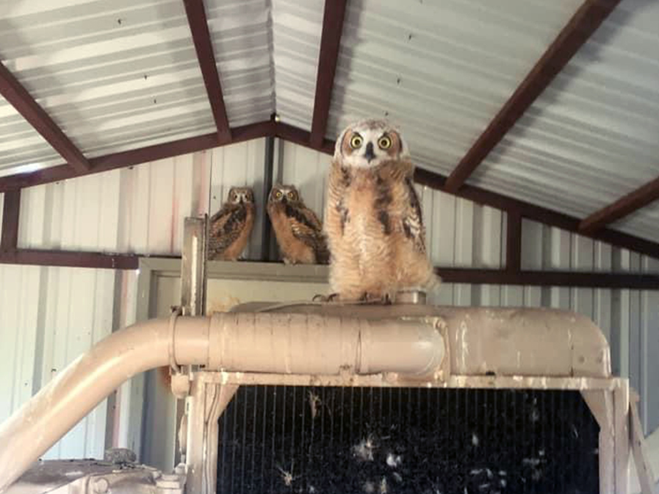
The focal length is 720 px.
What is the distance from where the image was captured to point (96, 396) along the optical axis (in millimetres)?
1355

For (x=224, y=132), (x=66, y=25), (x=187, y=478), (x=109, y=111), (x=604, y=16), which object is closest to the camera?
(x=187, y=478)

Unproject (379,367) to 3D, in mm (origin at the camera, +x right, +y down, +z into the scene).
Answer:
(98, 234, 1401)

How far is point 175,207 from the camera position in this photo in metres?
4.15

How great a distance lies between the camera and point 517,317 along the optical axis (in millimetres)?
1528

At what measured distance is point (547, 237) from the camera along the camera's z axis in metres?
4.18

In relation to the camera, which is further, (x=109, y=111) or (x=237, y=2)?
(x=109, y=111)

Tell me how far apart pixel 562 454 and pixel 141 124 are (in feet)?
9.30

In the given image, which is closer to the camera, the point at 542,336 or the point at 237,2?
the point at 542,336

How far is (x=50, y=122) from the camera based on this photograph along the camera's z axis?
10.6 ft

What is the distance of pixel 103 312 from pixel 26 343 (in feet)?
1.48

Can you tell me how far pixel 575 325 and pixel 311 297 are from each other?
2405 mm

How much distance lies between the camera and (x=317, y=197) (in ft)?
13.7

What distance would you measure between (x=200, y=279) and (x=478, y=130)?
1.98m

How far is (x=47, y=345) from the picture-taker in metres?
4.03

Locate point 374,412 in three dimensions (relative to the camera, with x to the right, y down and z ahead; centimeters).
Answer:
(9, 35, 151)

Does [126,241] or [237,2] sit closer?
[237,2]

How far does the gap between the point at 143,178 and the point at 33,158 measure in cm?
61

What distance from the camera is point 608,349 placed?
1539 millimetres

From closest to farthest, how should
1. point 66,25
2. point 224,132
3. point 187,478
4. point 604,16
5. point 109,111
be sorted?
point 187,478 < point 604,16 < point 66,25 < point 109,111 < point 224,132

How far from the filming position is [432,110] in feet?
10.4

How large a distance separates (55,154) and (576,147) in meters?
2.61

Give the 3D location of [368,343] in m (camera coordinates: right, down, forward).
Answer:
(0.07, 0.18, 1.38)
